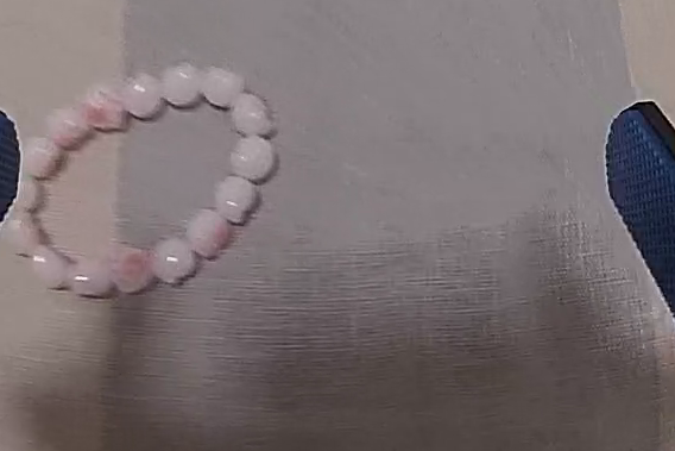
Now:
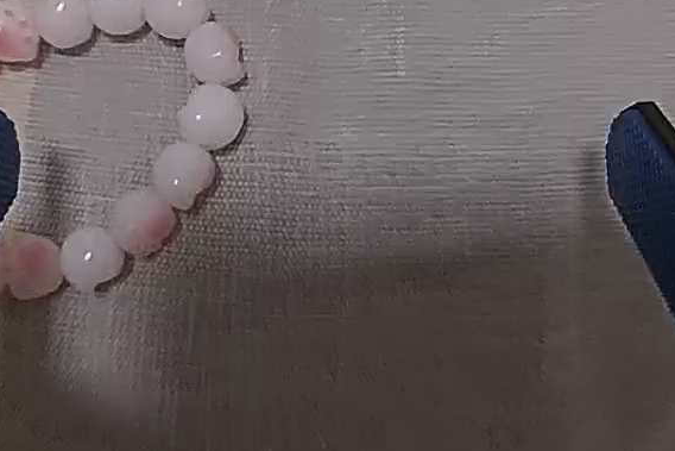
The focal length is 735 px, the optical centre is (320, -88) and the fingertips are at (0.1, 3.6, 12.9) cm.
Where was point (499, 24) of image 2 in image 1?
[459, 85]
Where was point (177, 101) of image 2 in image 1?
[227, 149]
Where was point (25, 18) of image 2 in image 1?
[114, 97]
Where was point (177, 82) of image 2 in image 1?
[226, 136]
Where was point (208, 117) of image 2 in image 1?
[250, 158]
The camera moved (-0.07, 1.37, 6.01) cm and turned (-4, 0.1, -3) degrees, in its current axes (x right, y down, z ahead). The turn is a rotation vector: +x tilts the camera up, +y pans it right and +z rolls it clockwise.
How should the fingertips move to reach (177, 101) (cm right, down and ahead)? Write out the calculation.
Same point in image 1: (227, 149)
Lens distortion: small
Corrected for the turn = (227, 149) rotated by (4, -0.1, 3) degrees = (217, 89)
Parallax in x = 217 - 177 = 40 px
Pixels from centre = 217 - 320 = -103 px
Depth = (focal length * move right - pixels from centre * move ahead) / parallax = (735 * (-0.07) - (-103) * 6.01) / 40 = (-51.45 - (-619.03)) / 40 = 567.58 / 40 = 14.2 cm
Right of the camera ≈ -2.9 cm
Down from the camera ≈ 3.8 cm
Offset = (right, down, depth) - fingertips = (-2.9, 3.8, 14.2) - (0.1, 3.6, 12.9) = (-3.0, 0.2, 1.3) cm
If I closed now, would that point be between the fingertips? maybe
